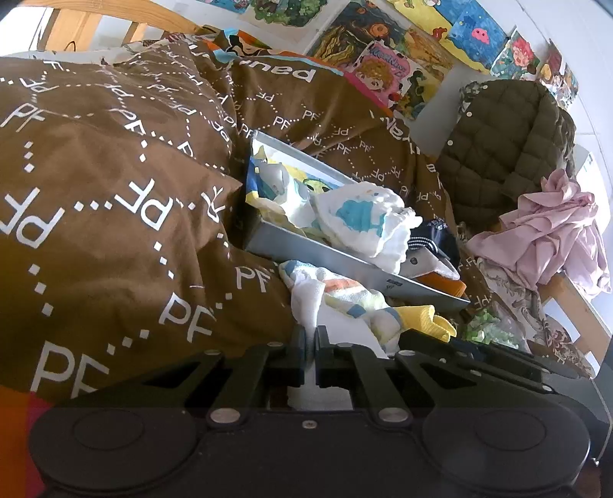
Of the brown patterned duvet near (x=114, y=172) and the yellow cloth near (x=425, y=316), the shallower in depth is the brown patterned duvet.
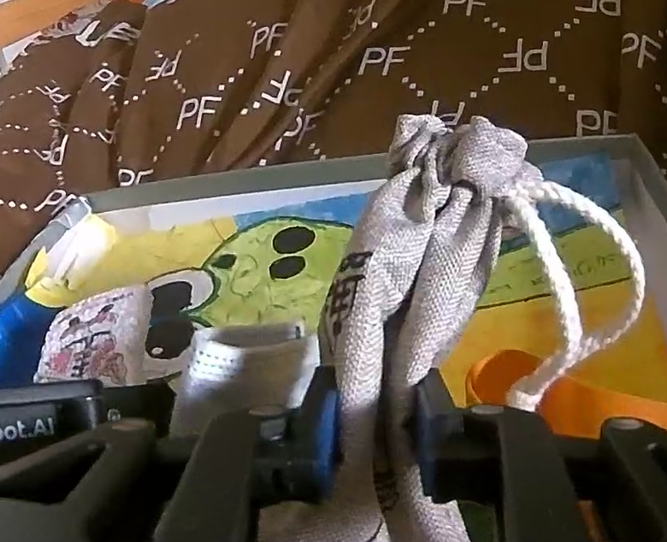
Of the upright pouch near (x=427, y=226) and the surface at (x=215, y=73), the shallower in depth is the upright pouch near (x=427, y=226).
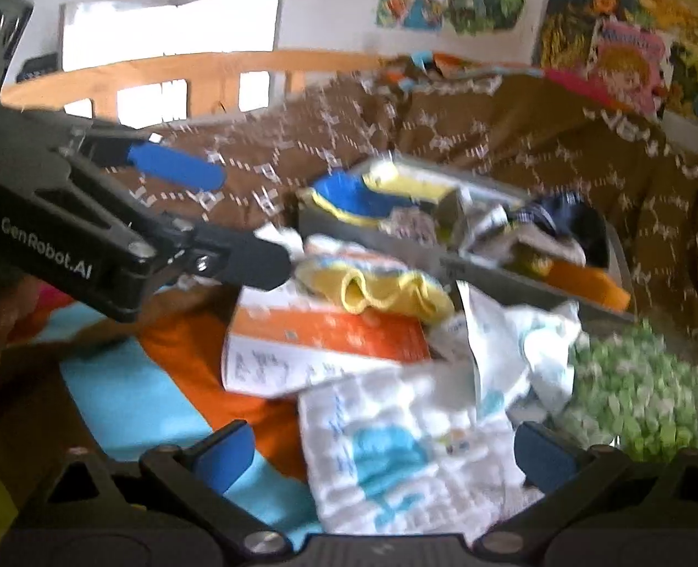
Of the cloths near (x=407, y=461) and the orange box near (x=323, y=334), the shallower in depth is the cloths.
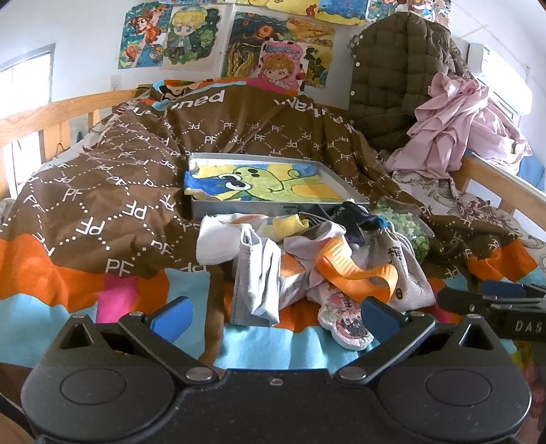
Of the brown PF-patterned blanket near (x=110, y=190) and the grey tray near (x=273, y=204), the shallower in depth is the brown PF-patterned blanket.
